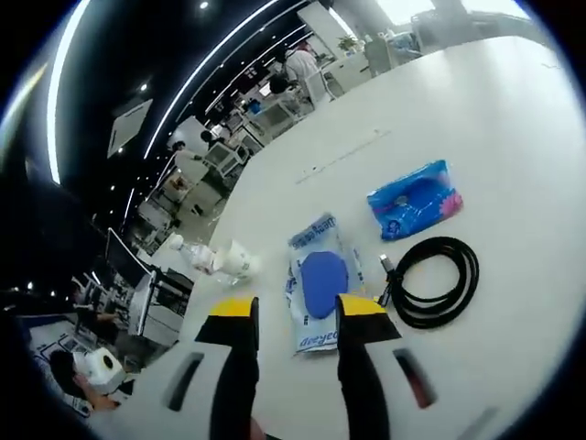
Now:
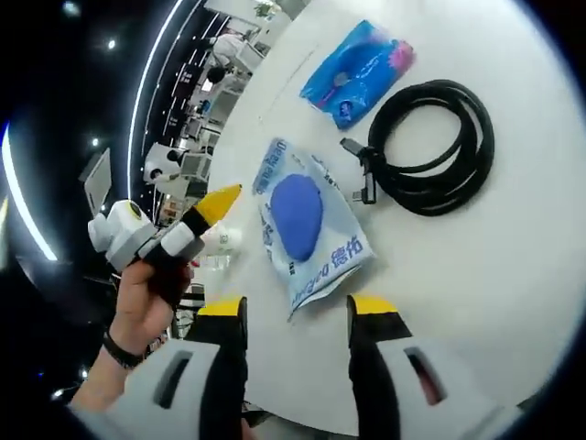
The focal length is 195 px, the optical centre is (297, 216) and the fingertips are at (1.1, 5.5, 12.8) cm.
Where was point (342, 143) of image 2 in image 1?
[382, 260]
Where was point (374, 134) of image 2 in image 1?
[403, 262]
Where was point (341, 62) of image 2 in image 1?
[409, 188]
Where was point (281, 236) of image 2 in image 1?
[304, 293]
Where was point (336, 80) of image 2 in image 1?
[397, 199]
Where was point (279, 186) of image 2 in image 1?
[316, 254]
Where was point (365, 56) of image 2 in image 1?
[428, 190]
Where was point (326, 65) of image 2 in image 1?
[398, 186]
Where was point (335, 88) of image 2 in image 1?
[393, 205]
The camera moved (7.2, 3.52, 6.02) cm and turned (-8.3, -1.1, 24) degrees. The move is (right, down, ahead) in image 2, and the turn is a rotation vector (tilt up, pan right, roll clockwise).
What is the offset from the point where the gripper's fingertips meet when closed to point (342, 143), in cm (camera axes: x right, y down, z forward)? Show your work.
Same point in image 1: (382, 260)
Lens distortion: too large to triangulate
Estimated depth: about 15.6 cm
Right of the camera: about 3.9 cm
Down from the camera: about -6.3 cm
From the fingertips = (right, down, depth) - fingertips = (3.9, -6.3, 15.6) - (1.1, 5.5, 12.8) = (2.8, -11.8, 2.8) cm
Between the fingers? no
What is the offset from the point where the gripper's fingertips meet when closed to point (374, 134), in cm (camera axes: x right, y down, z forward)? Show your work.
Same point in image 1: (403, 262)
Lens distortion: too large to triangulate
Estimated depth: about 13.9 cm
Right of the camera: about 6.2 cm
Down from the camera: about -6.6 cm
From the fingertips = (right, down, depth) - fingertips = (6.2, -6.6, 13.9) - (1.1, 5.5, 12.8) = (5.1, -12.1, 1.1) cm
Between the fingers? no
